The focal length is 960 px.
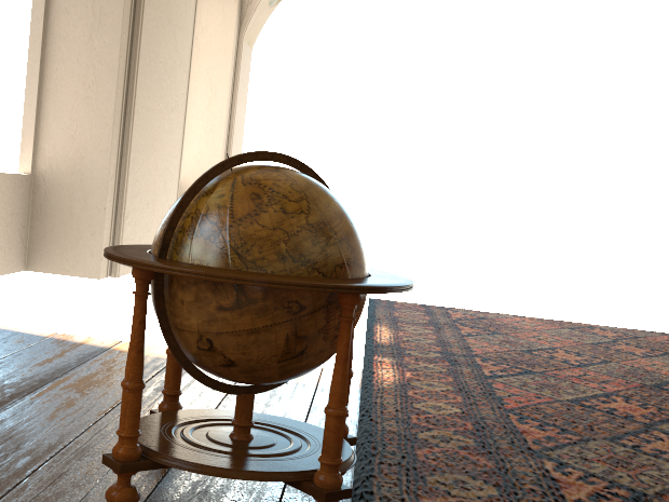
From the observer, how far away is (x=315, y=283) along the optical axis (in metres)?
3.37

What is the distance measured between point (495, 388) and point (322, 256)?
3.73 metres

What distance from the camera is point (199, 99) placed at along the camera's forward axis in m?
18.8

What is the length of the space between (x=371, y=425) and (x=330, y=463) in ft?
6.15

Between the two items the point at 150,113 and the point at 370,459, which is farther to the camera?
the point at 150,113

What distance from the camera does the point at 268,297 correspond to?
11.5ft

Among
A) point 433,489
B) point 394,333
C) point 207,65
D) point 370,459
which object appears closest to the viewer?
point 433,489

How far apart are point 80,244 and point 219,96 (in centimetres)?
828

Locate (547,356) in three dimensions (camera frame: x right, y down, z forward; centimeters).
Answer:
(195, 97, 889)

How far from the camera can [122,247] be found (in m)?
3.92

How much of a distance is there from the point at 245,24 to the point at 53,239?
921 centimetres

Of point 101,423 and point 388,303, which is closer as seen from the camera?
point 101,423

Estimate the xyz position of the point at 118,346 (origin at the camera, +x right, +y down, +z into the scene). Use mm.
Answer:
(-1613, 708, 7033)

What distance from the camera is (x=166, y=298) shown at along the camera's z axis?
3.66m

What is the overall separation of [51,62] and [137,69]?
1022 millimetres

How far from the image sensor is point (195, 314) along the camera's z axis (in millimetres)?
3583

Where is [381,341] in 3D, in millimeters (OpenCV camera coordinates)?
(419, 816, 8623)

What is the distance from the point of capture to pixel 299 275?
3.55 m

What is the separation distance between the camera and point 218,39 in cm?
1873

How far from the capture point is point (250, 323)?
3540mm

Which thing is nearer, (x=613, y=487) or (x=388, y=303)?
(x=613, y=487)

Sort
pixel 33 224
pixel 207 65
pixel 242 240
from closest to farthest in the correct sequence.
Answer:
1. pixel 242 240
2. pixel 33 224
3. pixel 207 65

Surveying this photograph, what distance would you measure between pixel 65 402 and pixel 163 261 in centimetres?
205
